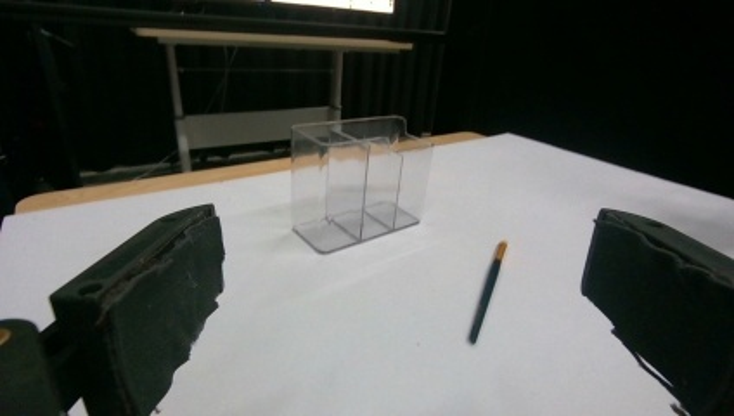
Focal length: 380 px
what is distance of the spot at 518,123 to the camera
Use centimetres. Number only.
148.2
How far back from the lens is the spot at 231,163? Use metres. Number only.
2.183
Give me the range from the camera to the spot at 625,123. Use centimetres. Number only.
113.9
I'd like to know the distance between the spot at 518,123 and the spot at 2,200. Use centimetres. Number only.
175.5
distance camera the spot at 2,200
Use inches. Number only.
44.0
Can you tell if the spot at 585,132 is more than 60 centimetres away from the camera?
yep
